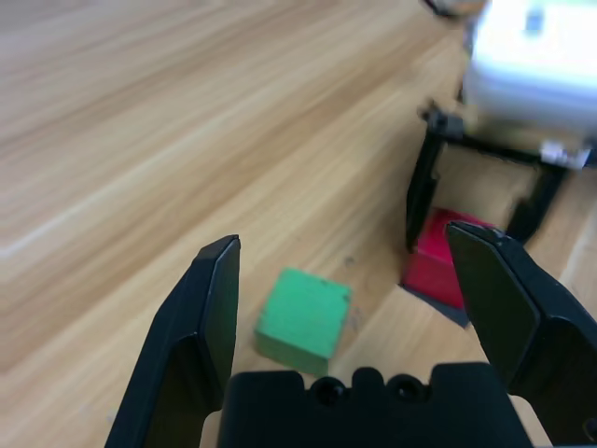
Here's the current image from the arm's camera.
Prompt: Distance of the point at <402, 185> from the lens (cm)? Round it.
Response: 29

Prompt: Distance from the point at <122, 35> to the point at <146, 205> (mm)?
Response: 255

